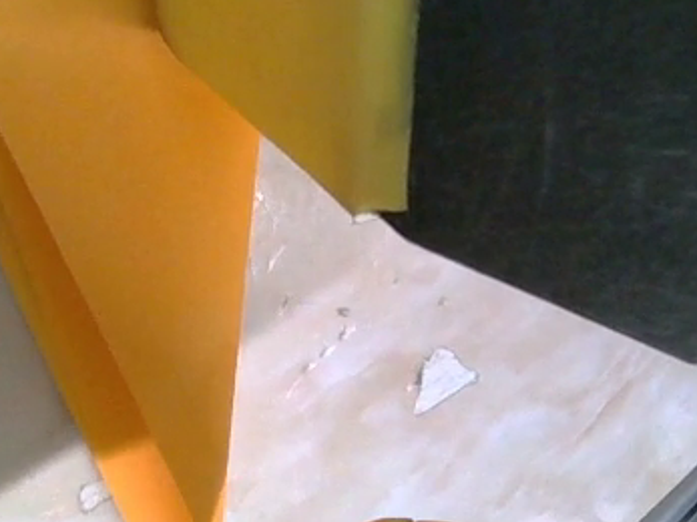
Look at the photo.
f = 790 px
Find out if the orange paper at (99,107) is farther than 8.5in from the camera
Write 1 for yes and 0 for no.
0
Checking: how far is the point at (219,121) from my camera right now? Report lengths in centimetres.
approximately 10.0cm
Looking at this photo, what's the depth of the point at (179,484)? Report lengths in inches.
approximately 4.5in
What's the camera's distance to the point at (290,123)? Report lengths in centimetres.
approximately 7.5cm
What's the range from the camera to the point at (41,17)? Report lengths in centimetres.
approximately 8.4cm
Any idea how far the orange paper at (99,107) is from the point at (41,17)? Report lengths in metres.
approximately 0.011m
